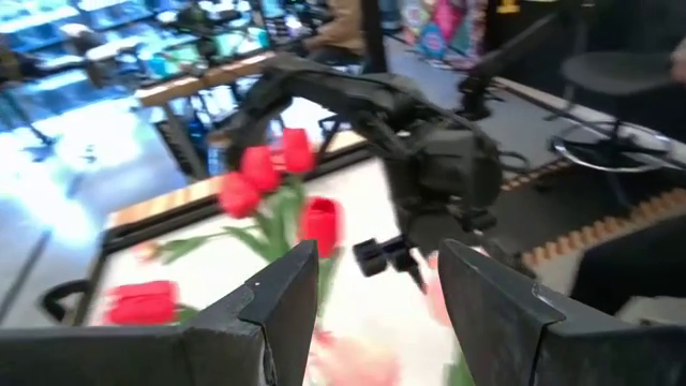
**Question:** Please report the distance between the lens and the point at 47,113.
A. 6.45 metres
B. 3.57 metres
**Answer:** B. 3.57 metres

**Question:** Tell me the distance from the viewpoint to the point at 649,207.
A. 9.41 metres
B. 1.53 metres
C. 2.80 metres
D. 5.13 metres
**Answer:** B. 1.53 metres

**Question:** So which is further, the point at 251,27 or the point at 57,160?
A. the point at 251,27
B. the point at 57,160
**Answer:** B. the point at 57,160

